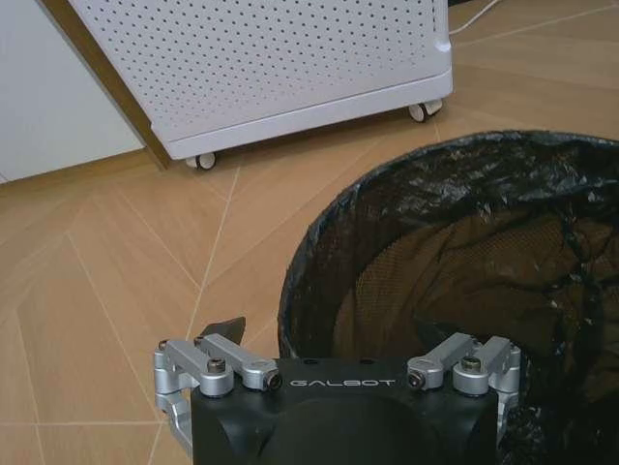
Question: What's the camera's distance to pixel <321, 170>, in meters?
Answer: 0.703 meters

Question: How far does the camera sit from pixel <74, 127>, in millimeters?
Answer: 774 millimeters

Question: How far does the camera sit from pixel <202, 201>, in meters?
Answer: 0.747 meters

